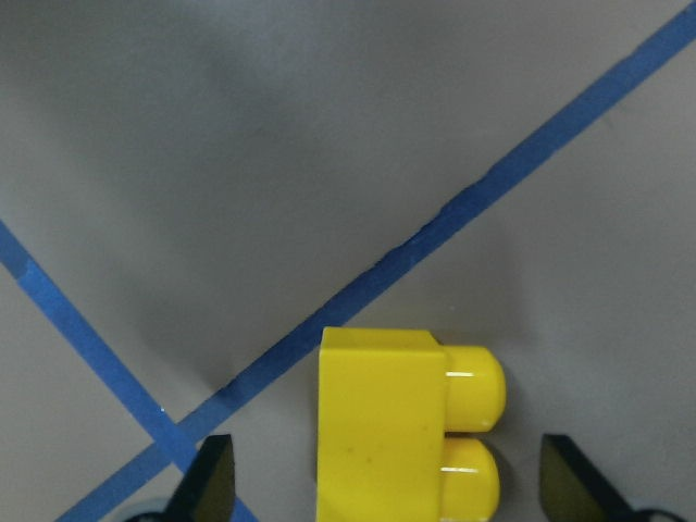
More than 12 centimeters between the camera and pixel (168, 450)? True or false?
True
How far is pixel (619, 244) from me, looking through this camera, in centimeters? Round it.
Estimated at 17 centimeters.
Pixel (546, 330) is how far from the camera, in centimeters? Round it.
Somewhere near 18 centimeters.
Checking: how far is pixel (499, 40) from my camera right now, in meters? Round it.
Somewhere near 0.17 meters.
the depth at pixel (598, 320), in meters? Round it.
The depth is 0.18 meters.
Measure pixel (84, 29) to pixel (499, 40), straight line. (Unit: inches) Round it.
About 6 inches apart.
